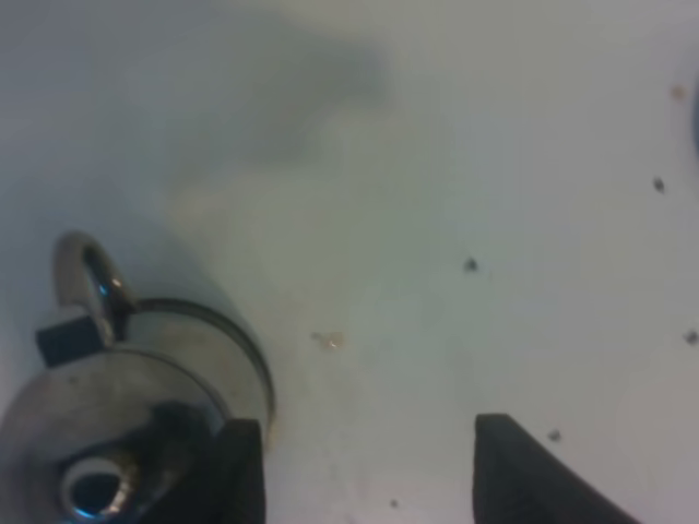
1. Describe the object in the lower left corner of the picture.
It is a shiny, rounded metal object with a curved loop on its upper side, partly hidden by a gripper finger.
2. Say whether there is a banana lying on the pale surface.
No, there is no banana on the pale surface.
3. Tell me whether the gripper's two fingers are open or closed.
The gripper's two fingers are open, with a wide gap between them.
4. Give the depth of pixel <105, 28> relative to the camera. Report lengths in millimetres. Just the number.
269
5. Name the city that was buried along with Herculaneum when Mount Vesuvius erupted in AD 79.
The Roman city of Pompeii was buried along with Herculaneum.
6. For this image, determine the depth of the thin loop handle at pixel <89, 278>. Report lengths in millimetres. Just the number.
219
